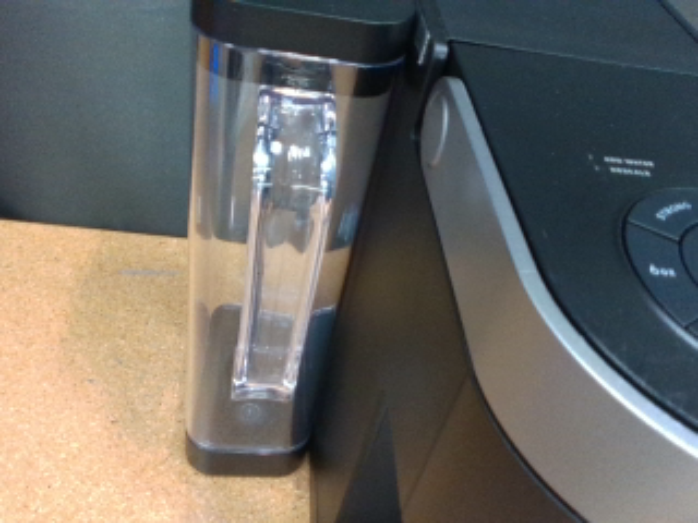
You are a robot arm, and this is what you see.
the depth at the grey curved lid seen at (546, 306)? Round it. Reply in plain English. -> I'd say 0.14 metres.
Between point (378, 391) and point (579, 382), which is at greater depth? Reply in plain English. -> I think point (378, 391).
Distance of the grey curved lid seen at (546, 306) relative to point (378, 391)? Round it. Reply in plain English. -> Looks like 0.13 metres.
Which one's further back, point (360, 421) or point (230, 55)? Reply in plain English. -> It would be point (360, 421).
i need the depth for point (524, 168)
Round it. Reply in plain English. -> Estimated at 0.17 metres.
